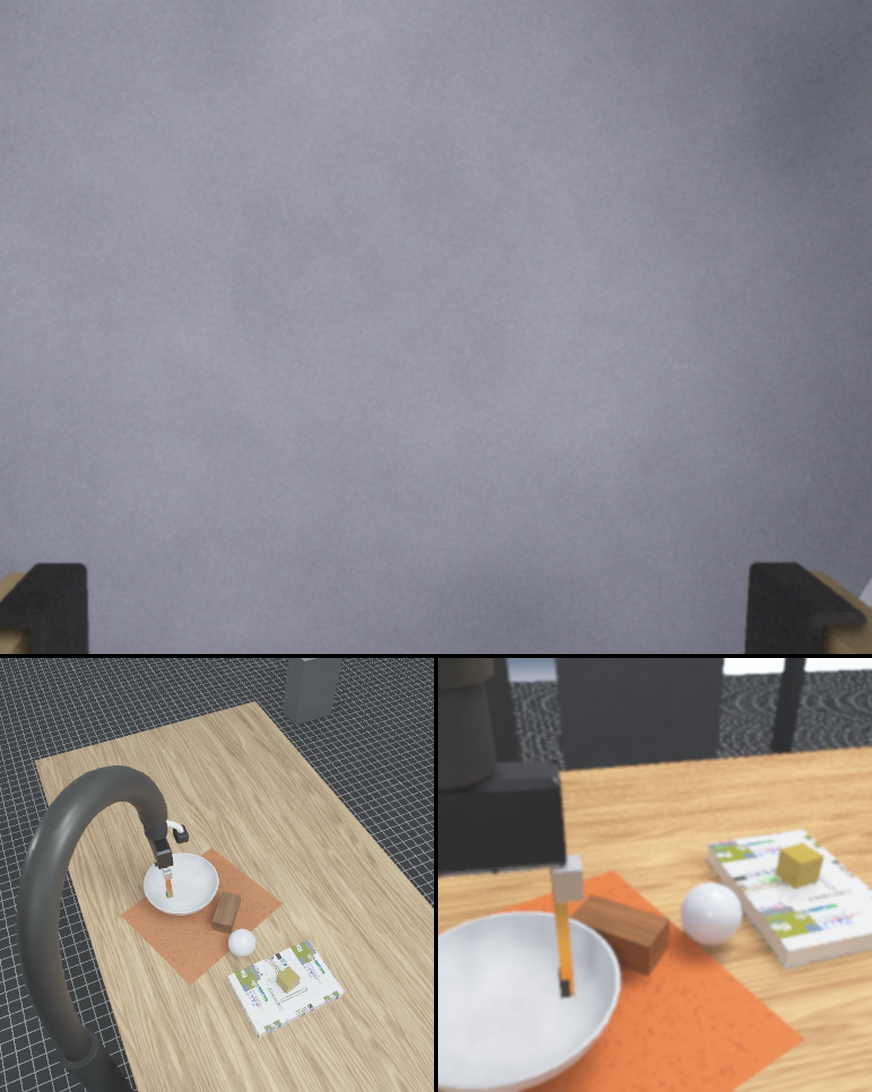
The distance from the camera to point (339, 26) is 195 millimetres.
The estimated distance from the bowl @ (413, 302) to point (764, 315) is 75 millimetres.
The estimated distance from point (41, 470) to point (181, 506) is 31 millimetres.
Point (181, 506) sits 196 millimetres from the camera.
